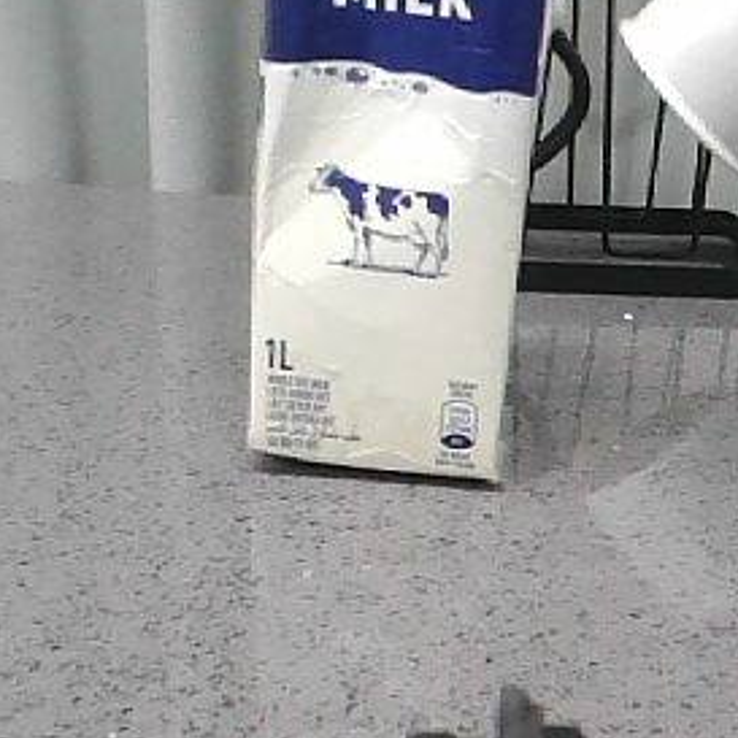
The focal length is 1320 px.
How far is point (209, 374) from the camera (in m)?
0.47
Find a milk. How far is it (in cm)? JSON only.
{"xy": [406, 31], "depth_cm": 33.7}
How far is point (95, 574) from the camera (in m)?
0.33
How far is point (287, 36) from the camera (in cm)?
33.9
